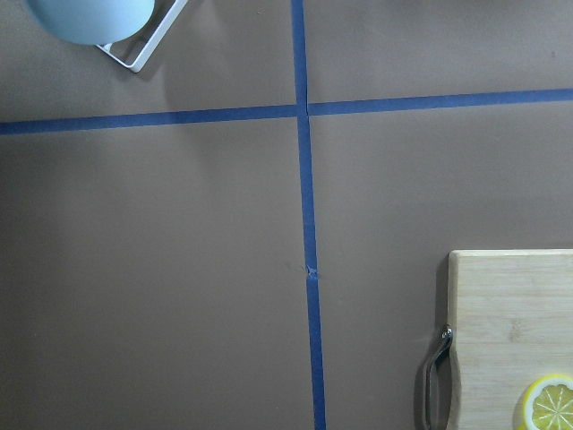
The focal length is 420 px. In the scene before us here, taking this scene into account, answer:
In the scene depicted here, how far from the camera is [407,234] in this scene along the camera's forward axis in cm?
35.0

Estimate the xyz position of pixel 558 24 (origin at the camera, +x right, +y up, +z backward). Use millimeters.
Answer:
(221, 157, -337)

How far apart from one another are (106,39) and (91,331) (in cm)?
23.9

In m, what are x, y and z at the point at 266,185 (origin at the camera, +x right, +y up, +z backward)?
(-0.017, 0.026, -0.348)

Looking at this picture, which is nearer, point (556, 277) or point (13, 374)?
point (556, 277)

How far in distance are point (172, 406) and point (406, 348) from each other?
8.20 inches

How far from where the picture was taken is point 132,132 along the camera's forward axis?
0.345m

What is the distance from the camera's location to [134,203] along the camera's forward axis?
349 mm

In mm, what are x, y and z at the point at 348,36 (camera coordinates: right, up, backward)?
(50, 148, -339)

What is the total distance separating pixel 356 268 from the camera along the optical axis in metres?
0.352

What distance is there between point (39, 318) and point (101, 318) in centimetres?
5.4

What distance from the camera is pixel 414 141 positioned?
1.131 ft

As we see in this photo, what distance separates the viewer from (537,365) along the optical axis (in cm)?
34.0

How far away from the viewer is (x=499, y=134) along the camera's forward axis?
0.344 meters

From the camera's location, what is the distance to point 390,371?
357mm

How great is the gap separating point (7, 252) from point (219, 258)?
0.593 feet

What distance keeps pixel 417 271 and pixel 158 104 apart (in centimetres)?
25.8

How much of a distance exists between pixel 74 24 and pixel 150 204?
0.152 metres

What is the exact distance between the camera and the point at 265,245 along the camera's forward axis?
13.82 inches
